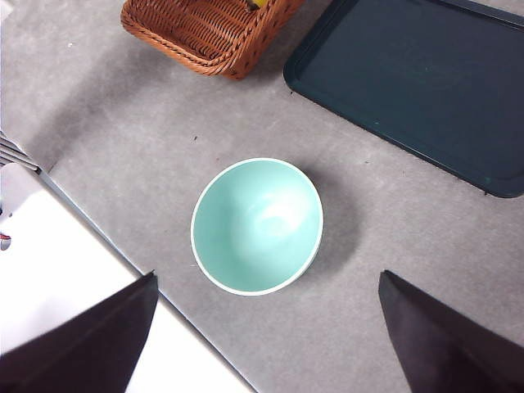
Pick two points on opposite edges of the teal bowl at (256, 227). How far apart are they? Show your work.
Actual span ~ 12.0 cm
Edge pixels: (257, 158), (257, 295)
Span in pixels = 295 - 158 = 137 px
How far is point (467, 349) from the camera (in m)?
0.08
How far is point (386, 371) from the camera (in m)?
0.30
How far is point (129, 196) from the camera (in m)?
0.43
